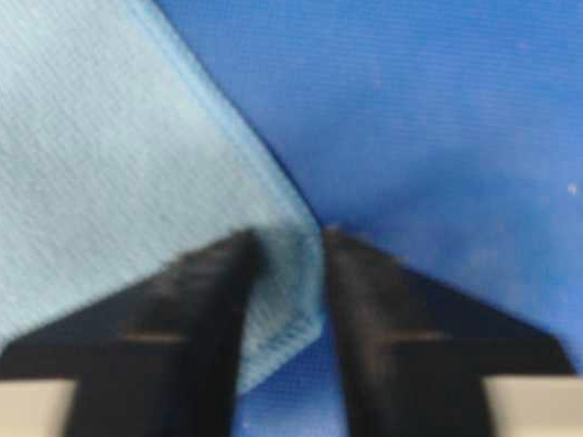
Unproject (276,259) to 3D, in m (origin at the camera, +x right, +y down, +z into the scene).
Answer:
(-0.004, 0.010, 0.169)

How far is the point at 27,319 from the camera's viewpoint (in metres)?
0.16

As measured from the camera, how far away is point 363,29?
0.513 ft

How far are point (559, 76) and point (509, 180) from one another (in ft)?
0.08

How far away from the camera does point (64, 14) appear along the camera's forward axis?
6.04 inches

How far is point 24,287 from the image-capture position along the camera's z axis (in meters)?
0.15

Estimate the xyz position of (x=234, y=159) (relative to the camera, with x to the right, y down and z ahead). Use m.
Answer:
(-0.013, -0.013, 0.163)

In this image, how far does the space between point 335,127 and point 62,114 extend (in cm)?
5.8

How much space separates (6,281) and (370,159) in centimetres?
8.2

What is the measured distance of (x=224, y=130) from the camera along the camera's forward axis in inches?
6.07

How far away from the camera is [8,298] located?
15.4 cm

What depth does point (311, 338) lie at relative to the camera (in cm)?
16.9

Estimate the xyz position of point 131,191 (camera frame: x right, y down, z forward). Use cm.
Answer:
(-3.4, -0.6, 15.4)

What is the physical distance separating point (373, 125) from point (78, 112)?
63 mm

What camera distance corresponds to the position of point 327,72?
0.16 metres

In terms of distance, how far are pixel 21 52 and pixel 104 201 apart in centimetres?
3.6

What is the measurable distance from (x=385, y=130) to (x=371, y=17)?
2.5cm

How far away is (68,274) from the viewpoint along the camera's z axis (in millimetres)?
154
